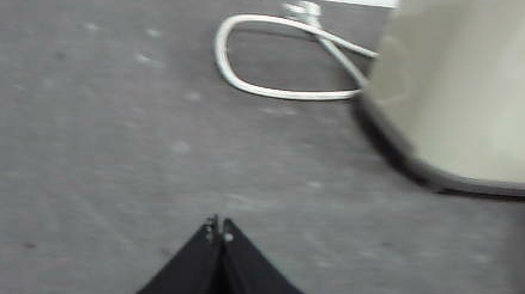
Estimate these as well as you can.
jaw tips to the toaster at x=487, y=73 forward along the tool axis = 24.5cm
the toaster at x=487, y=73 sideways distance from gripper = 17.6cm right
